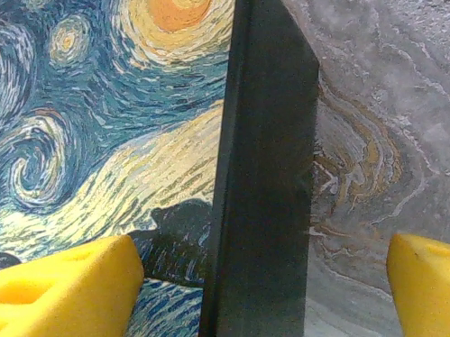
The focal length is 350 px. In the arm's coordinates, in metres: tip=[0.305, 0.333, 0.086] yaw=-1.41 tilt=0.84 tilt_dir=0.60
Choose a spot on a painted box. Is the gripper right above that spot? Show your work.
Painted box: at (143, 85)
Going straight down, the gripper lands at: (330, 243)
Offset right in the picture ≈ -0.033 m
Offset up in the picture ≈ 0.050 m
Picture right, in the arm's axes = (cos(yaw), sin(yaw)) = (cos(-1.41), sin(-1.41)) = (0.160, -0.987)
Picture up, in the arm's axes = (-sin(yaw), cos(yaw)) = (0.987, 0.160)
Move = offset right × picture right + offset up × picture up = -0.033 × (0.160, -0.987) + 0.050 × (0.987, 0.160) = (0.044, 0.041) m
New position = tip + move = (0.305, 0.333) + (0.044, 0.041) = (0.349, 0.374) m
Distance to move = √(0.044² + 0.041²) = 0.060 m
Lined up (within 0.02 m)? 0.060 ≥ 0.02, so no
